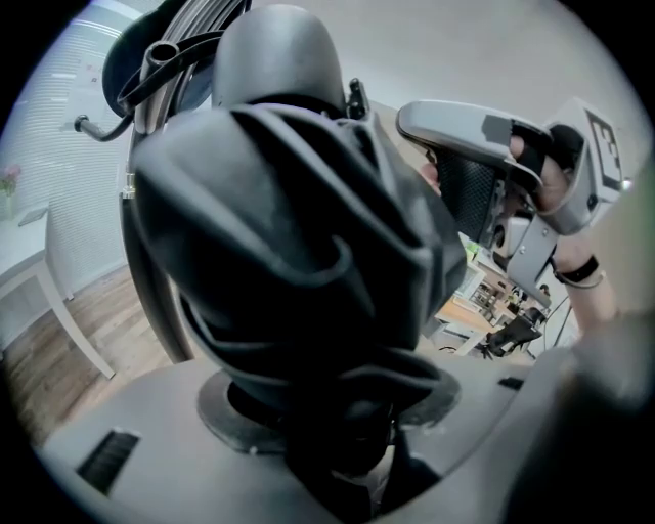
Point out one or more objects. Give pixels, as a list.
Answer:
- folded black umbrella (287, 225)

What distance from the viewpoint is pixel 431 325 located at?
1670 millimetres

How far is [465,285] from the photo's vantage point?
1.035 metres
